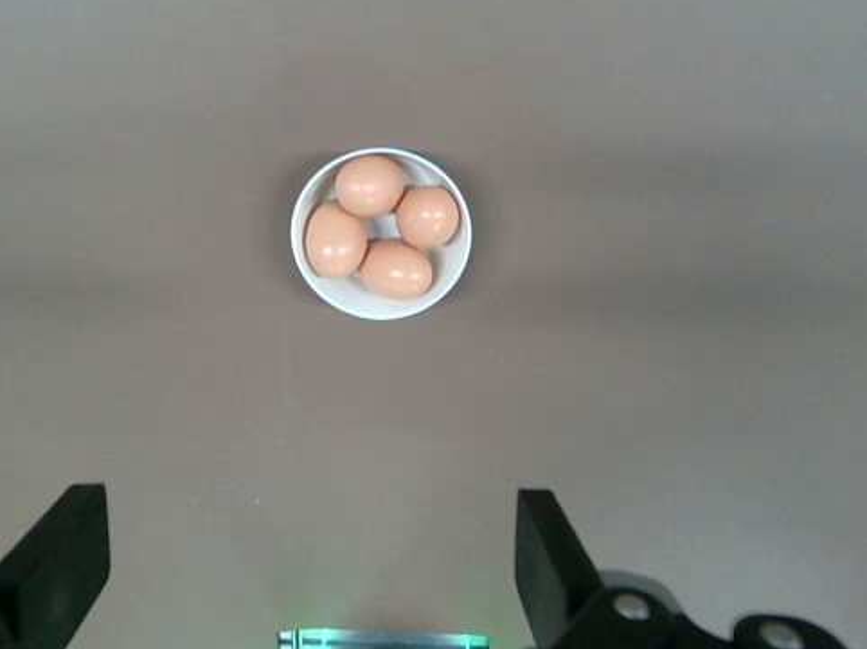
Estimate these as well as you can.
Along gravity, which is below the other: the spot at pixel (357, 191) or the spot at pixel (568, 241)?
spot at pixel (568, 241)
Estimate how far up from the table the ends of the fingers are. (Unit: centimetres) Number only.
35.0
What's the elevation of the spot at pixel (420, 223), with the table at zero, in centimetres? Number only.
4.5
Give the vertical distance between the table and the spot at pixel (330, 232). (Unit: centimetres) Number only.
3.9
